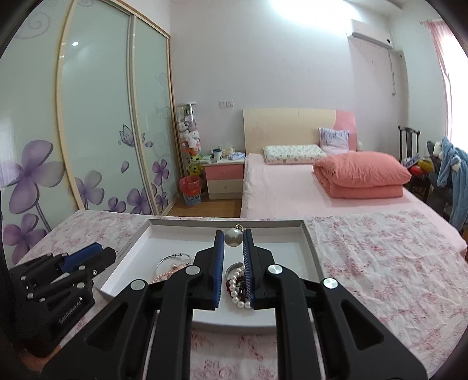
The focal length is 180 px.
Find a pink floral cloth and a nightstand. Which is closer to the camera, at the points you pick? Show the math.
Pink floral cloth: at (358, 255), depth ≈ 25.4 cm
Nightstand: at (225, 176), depth ≈ 204.1 cm
Depths: 25.4 < 204.1
Closer: pink floral cloth
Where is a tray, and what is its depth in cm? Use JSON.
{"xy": [160, 238], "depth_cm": 35.6}
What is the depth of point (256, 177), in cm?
149.8
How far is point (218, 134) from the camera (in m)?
2.219
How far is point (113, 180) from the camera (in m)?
1.155
